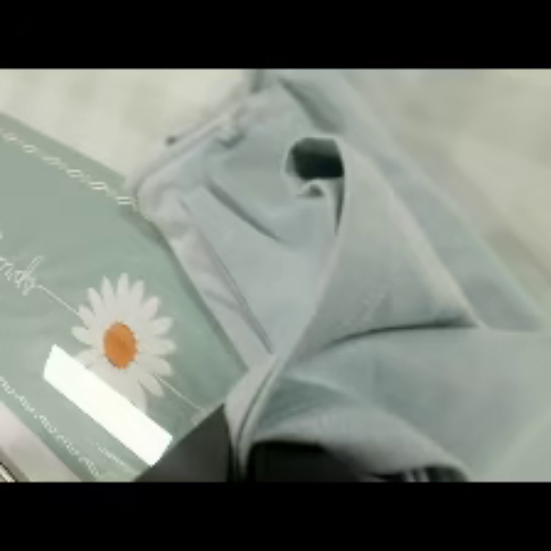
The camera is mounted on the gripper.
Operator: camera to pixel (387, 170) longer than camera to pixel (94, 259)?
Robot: No.
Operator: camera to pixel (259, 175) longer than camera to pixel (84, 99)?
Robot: No.
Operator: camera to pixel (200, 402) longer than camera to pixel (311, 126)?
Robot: Yes.
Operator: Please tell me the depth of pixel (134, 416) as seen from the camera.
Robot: Approximately 19.6 inches.
